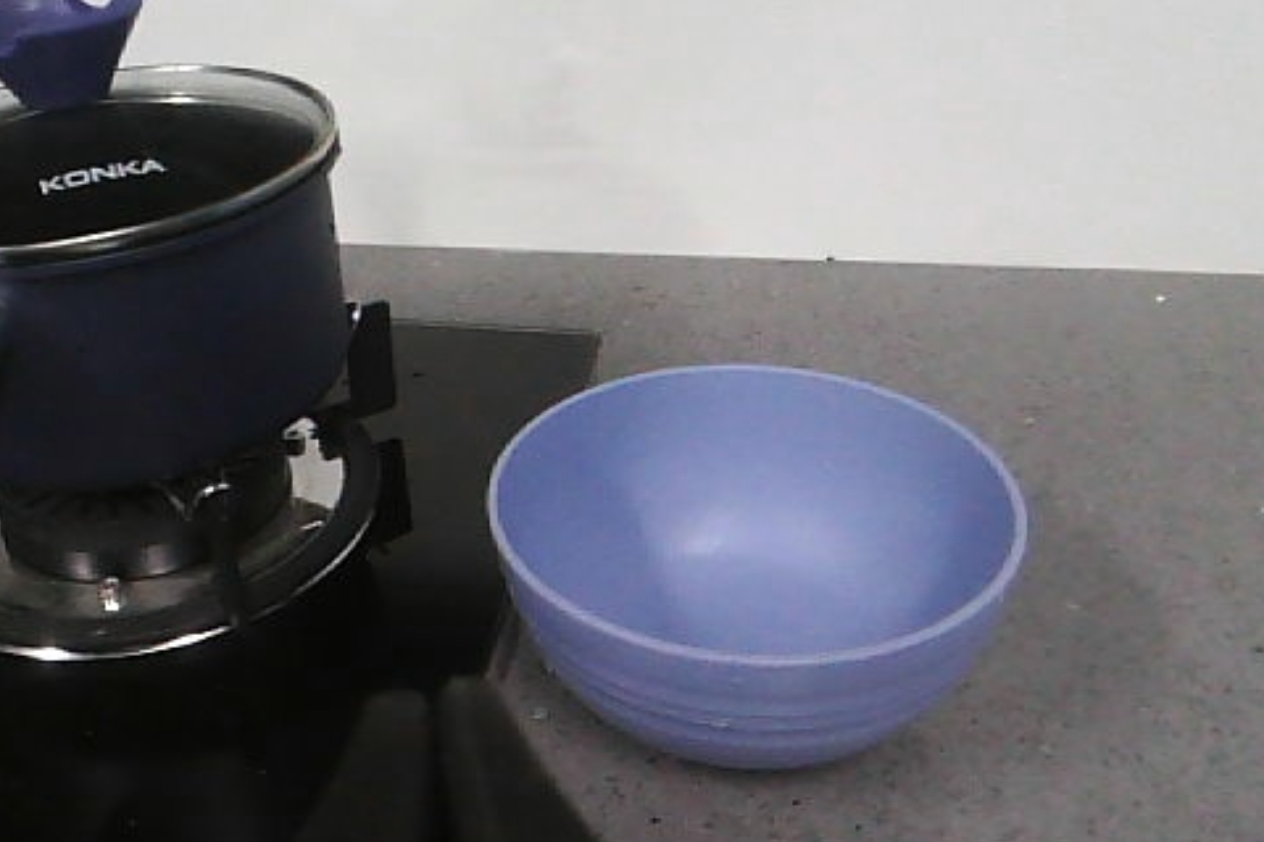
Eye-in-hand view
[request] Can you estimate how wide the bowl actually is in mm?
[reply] 132 mm
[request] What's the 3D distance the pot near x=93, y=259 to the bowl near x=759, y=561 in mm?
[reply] 237 mm
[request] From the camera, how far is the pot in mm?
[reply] 366 mm
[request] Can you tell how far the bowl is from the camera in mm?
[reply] 436 mm
